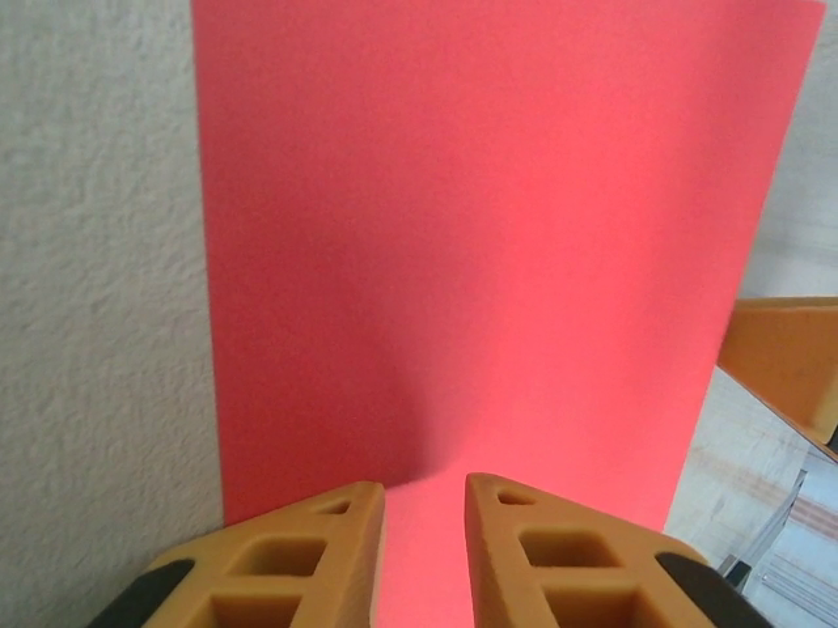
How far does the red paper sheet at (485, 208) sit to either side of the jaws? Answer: 11 mm to the right
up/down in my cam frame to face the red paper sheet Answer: up
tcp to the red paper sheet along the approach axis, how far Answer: 15 mm
